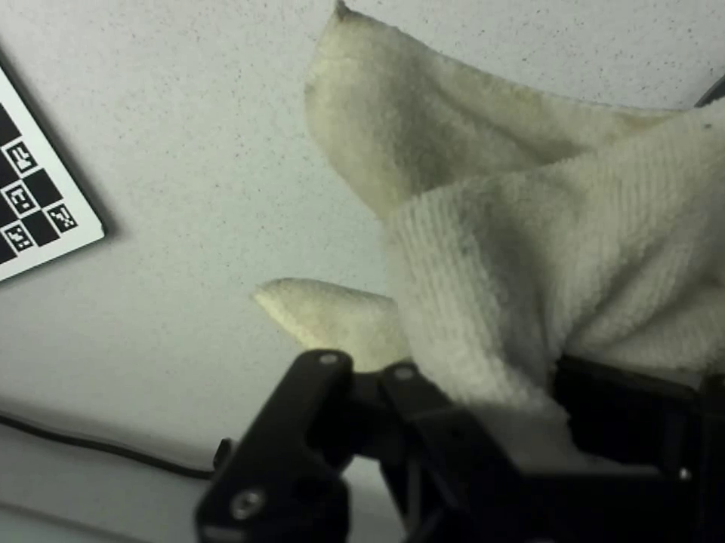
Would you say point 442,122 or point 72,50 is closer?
point 442,122

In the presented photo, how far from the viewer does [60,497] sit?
64.8cm

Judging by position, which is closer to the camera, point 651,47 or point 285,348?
point 651,47

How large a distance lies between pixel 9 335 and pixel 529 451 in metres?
0.703

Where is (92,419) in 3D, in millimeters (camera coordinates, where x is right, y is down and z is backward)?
(-322, 178, -688)

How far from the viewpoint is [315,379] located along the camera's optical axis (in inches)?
4.71

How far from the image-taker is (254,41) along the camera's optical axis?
41.9 cm

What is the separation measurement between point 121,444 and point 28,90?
414 millimetres

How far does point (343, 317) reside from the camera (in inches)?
6.53

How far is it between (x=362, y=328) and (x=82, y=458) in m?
0.656

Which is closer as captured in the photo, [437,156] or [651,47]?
[437,156]

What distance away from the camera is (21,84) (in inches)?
19.23

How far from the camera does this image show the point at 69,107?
48.8cm

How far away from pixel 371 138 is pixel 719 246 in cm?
9.2

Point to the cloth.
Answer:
(594,219)

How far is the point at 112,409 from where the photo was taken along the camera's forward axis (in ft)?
2.196

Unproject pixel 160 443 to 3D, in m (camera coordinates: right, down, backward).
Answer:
(-0.239, 0.205, -0.677)

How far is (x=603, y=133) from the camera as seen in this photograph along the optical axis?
148 millimetres
